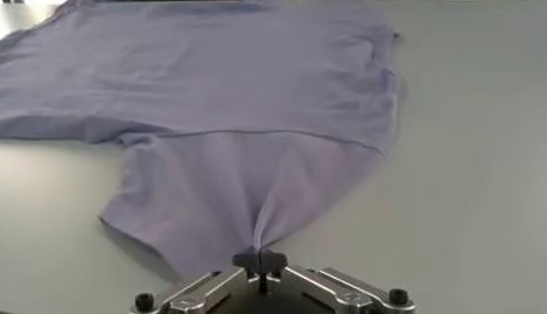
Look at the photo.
<question>What's the camera's distance to the surface at (x=126, y=21)?</question>
<answer>24.2in</answer>
<question>For the surface at (x=426, y=124) and the surface at (x=273, y=171), how much farther from the camera is the first?</question>
<answer>2.4in</answer>
<question>nearer the camera? the surface at (x=140, y=271) or the surface at (x=352, y=126)</question>
<answer>the surface at (x=140, y=271)</answer>
<question>Find the real distance, not the image one, between the surface at (x=273, y=171) and the surface at (x=140, y=271).</question>
<answer>4.8in</answer>
<question>The surface at (x=426, y=124) is how far from the surface at (x=126, y=21)?</question>
<answer>19.3in</answer>
<question>the depth at the surface at (x=103, y=58)?</question>
<answer>19.9in</answer>
<question>Please report the distance between the lens and the surface at (x=476, y=13).</question>
<answer>21.8in</answer>
